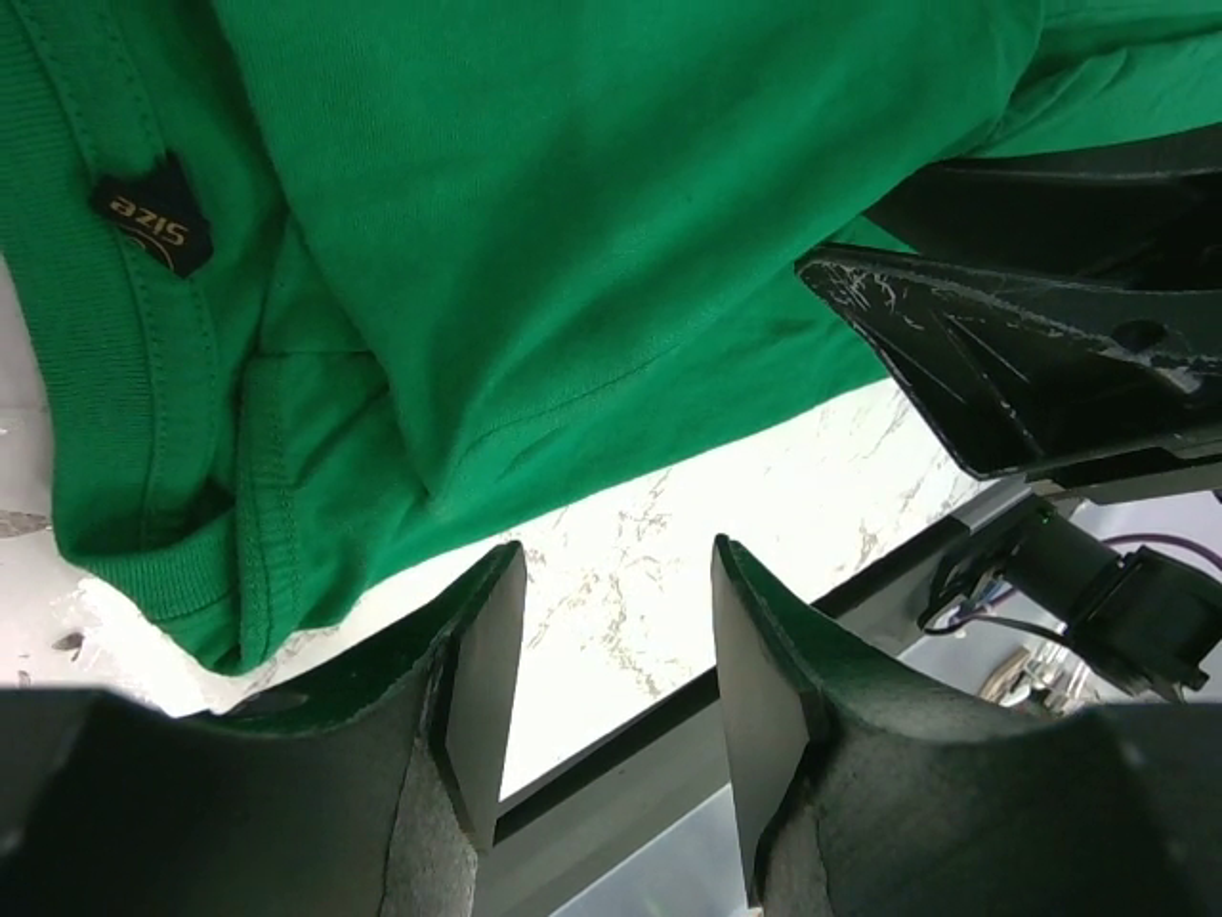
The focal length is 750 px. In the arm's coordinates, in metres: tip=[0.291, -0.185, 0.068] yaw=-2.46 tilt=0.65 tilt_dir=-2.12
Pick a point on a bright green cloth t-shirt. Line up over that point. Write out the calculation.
Bright green cloth t-shirt: pixel (493, 291)
Going straight down, the gripper lands at: (509, 449)
Offset right in the picture ≈ 0.000 m
Offset up in the picture ≈ 0.041 m
Picture right, in the arm's axes = (cos(yaw), sin(yaw)) = (cos(-2.46), sin(-2.46)) = (-0.777, -0.630)
Picture up, in the arm's axes = (-sin(yaw), cos(yaw)) = (0.630, -0.777)
Move = offset right * picture right + offset up * picture up = 0.000 * (-0.777, -0.630) + 0.041 * (0.630, -0.777) = (0.026, -0.032) m
Goal = tip + move = (0.291, -0.185) + (0.026, -0.032) = (0.317, -0.217) m
Length of the move = sqrt(0.026^2 + (-0.032)^2) = 0.041 m
Lined up already (within 0.02 m)? 0.041 >= 0.02, so no
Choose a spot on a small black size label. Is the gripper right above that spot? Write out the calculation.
Small black size label: pixel (155, 211)
Going straight down, the gripper lands at: (509, 449)
Offset right in the picture ≈ -0.052 m
Offset up in the picture ≈ 0.065 m
Picture right, in the arm's axes = (cos(yaw), sin(yaw)) = (cos(-2.46), sin(-2.46)) = (-0.777, -0.630)
Picture up, in the arm's axes = (-sin(yaw), cos(yaw)) = (0.630, -0.777)
Move = offset right * picture right + offset up * picture up = -0.052 * (-0.777, -0.630) + 0.065 * (0.630, -0.777) = (0.081, -0.018) m
Goal = tip + move = (0.291, -0.185) + (0.081, -0.018) = (0.372, -0.203) m
Length of the move = sqrt(0.081^2 + (-0.018)^2) = 0.083 m
Lined up (within 0.02 m)? 0.083 >= 0.02, so no
